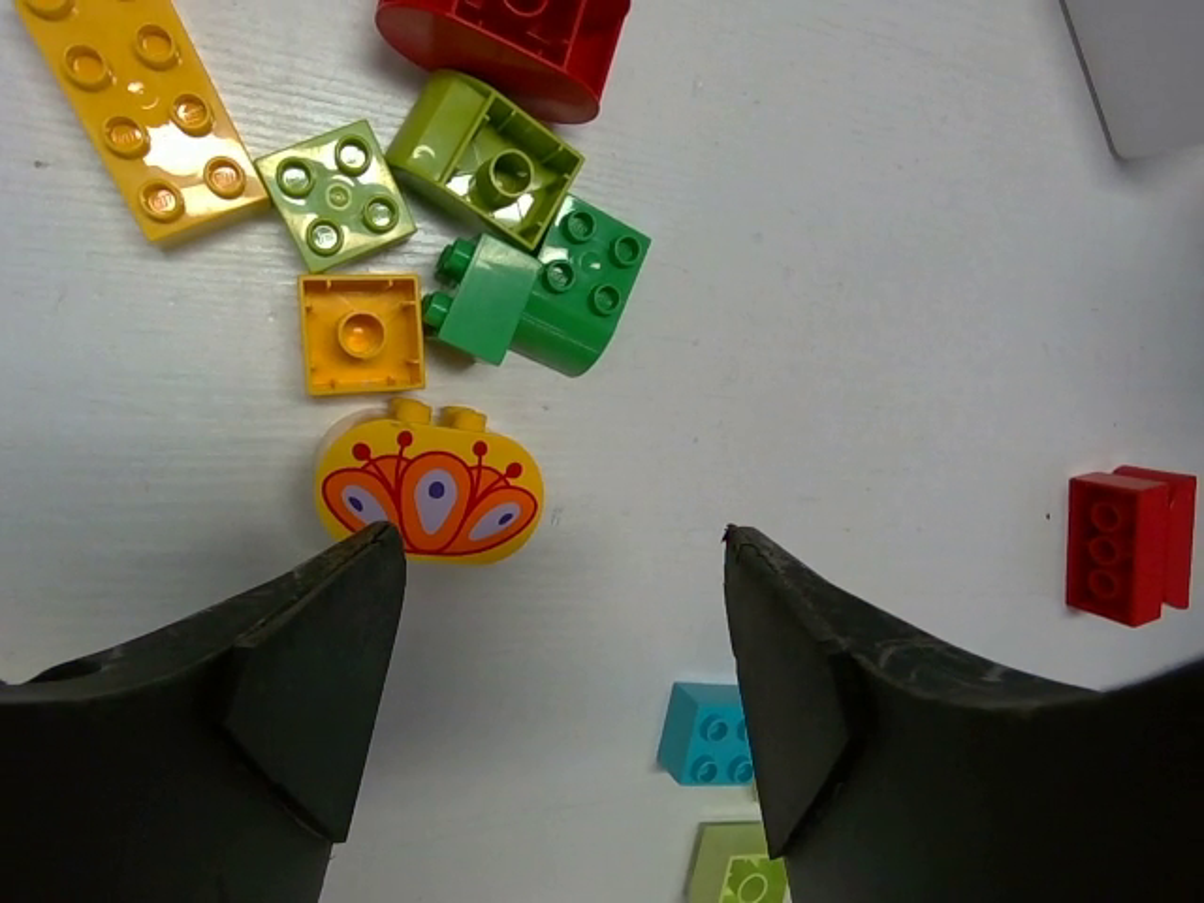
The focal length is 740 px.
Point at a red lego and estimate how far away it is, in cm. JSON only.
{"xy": [546, 51], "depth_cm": 19.1}
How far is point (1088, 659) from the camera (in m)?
0.37
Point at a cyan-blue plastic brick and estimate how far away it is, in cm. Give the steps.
Pixel: (704, 742)
Endpoints: (704, 685), (704, 785)
Span in pixels = 785 - 685 = 100 px
True span ≈ 3.5 cm
Distance = focal length × true span / span in pixels = 740 × 3.5 / 100 = 25.9 cm
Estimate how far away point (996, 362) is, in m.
0.31
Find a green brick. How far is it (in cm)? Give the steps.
Pixel: (332, 187)
Endpoints: (310, 140), (363, 254)
Span in pixels = √((363 - 310)² + (254 - 140)²) = 126 px
True span ≈ 3.2 cm
Distance = focal length × true span / span in pixels = 740 × 3.2 / 126 = 18.8 cm
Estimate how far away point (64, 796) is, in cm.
5.7
